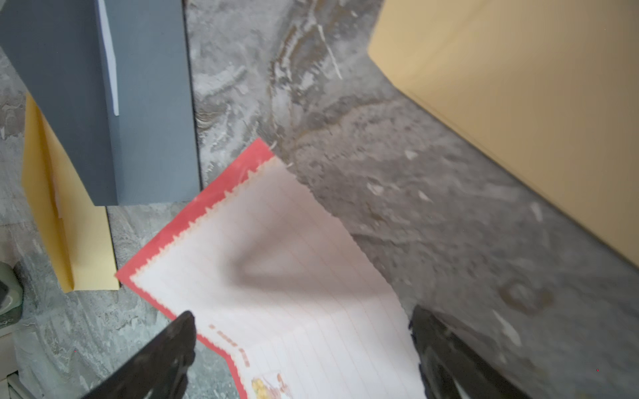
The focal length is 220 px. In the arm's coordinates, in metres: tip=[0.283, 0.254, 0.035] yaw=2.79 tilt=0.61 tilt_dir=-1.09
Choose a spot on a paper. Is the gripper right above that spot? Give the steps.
Paper: pixel (278, 327)
Going straight down, the gripper lands at: (328, 298)
Error right in the image: about -0.032 m
Error up in the image: about -0.024 m
Image right, in the arm's axes = (cos(yaw), sin(yaw)) = (cos(2.79), sin(2.79)) = (-0.939, 0.344)
Image up, in the arm's axes = (-sin(yaw), cos(yaw)) = (-0.344, -0.939)
Move = error right * image right + error up * image up = -0.032 * (-0.939, 0.344) + (-0.024) * (-0.344, -0.939) = (0.038, 0.012) m
Goal = tip + move = (0.283, 0.254) + (0.038, 0.012) = (0.321, 0.266) m
Length of the move = sqrt(0.038^2 + 0.012^2) = 0.040 m
Lined up (within 0.02 m)? 0.040 >= 0.02, so no
